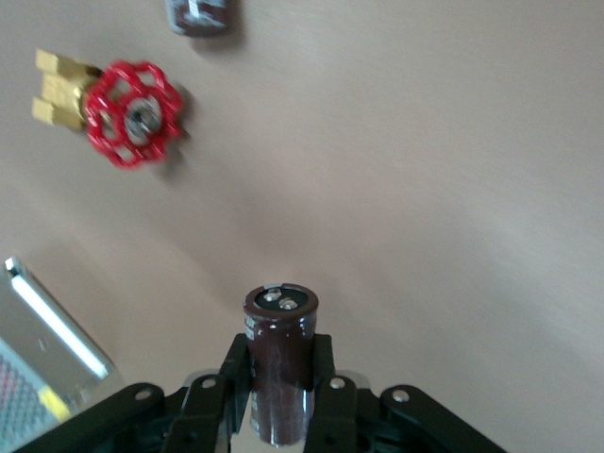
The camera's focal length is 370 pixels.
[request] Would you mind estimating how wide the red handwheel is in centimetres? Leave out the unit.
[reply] 4.4
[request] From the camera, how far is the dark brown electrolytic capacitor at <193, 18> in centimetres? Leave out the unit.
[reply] 16.2
